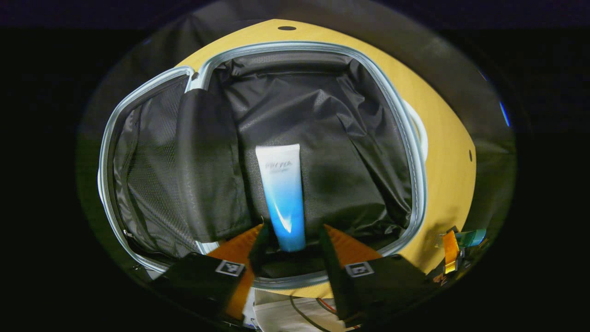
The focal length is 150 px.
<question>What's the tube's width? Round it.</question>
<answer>Around 4cm.</answer>
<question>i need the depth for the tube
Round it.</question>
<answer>Around 15cm.</answer>
